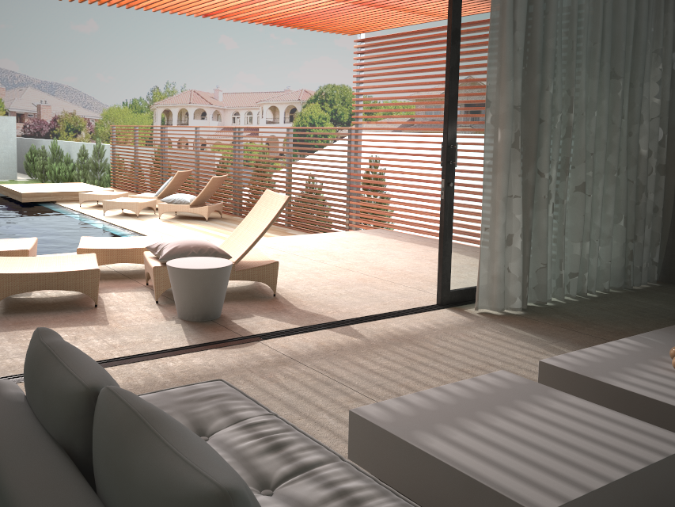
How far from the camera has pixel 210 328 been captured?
15.8 ft

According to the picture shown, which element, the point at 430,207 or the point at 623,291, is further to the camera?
the point at 430,207

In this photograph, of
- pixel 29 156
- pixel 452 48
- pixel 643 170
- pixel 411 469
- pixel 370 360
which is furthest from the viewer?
pixel 29 156

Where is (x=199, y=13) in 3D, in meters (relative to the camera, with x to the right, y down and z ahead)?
(-1.73, -3.00, 8.51)

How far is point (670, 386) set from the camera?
3.18 metres

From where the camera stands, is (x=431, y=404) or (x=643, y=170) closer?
(x=431, y=404)

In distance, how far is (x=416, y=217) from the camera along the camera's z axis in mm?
9483

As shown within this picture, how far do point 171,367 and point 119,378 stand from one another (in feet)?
0.99

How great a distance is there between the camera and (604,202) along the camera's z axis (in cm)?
602

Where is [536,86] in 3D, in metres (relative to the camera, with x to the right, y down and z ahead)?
(1.50, -1.25, 5.24)

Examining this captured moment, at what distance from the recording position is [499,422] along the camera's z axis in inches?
107

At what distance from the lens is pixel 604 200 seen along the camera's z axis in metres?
6.02

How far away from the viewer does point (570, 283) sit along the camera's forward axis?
587 centimetres

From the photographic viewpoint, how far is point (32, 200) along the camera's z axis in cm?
1478

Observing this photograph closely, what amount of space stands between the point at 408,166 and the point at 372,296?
3.95 m

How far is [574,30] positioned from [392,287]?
2591mm

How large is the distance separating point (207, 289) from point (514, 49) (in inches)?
112

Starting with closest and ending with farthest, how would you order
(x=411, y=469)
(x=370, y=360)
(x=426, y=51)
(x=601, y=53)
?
(x=411, y=469) → (x=370, y=360) → (x=601, y=53) → (x=426, y=51)

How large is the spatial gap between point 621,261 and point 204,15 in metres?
5.72

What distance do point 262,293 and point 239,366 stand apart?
1895 mm

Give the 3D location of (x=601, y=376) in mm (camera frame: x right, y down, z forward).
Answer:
(1196, 555, 3275)

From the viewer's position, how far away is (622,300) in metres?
5.91

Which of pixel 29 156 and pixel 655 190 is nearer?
pixel 655 190
